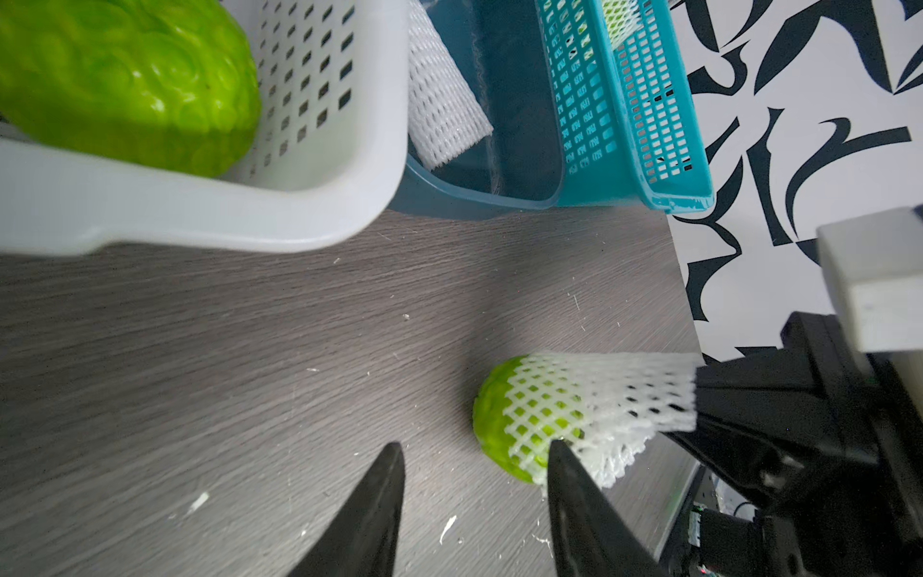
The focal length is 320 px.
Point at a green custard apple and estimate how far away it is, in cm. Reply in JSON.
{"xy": [492, 423], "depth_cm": 19.4}
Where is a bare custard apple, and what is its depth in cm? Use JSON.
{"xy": [124, 84], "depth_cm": 8.9}
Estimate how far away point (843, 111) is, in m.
0.479
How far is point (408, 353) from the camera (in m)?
0.204
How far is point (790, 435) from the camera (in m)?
0.120
